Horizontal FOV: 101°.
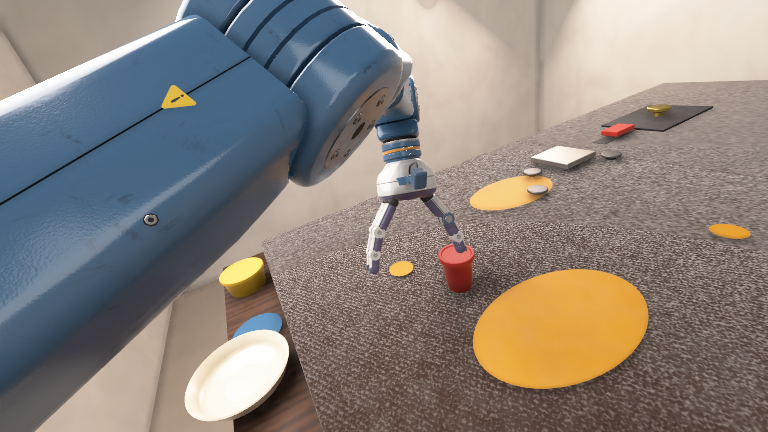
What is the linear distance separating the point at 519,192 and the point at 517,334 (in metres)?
0.542

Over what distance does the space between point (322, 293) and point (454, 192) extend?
55.9cm

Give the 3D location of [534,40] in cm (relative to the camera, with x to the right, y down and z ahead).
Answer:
(143.1, -166.9, 302.8)

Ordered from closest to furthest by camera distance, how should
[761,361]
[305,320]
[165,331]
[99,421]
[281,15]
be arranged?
[281,15], [761,361], [305,320], [99,421], [165,331]

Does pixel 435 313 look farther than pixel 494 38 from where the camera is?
No

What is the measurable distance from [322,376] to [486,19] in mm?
3095

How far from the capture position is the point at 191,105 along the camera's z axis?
0.398 ft

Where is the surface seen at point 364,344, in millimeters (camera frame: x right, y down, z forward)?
(-35, 228, 564)

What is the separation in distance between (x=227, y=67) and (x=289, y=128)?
35mm

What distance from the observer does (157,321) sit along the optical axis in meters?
1.883

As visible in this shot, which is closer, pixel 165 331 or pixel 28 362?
pixel 28 362

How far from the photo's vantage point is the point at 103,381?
1229 millimetres

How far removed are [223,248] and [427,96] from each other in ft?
9.115

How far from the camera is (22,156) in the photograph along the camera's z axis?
9.8cm

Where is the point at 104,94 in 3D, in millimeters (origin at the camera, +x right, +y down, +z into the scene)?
(-99, -43, 113)

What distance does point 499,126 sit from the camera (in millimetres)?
3170

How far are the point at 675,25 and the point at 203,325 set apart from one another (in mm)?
3676

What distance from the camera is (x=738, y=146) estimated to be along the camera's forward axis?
0.933 meters

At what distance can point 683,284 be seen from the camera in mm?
539

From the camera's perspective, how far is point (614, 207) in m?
0.784

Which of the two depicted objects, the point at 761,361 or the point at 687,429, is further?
the point at 761,361

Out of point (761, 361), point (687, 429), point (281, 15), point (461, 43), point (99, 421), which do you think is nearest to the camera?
point (281, 15)

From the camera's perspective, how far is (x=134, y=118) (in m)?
0.113
